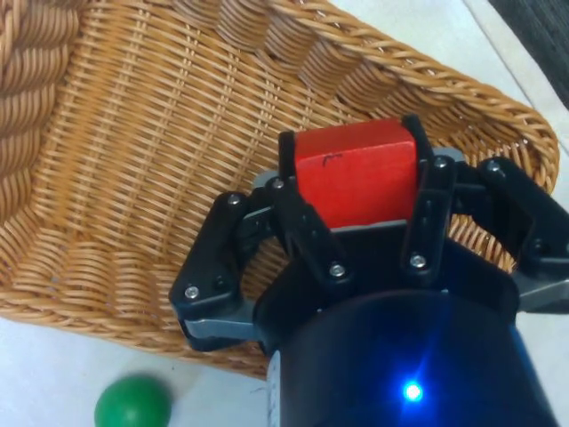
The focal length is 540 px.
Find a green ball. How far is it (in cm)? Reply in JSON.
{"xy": [137, 400], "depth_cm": 32.4}
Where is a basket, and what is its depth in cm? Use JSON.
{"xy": [145, 108], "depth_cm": 29.7}
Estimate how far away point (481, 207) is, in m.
0.188
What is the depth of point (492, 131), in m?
0.315
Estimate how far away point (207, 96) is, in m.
0.303
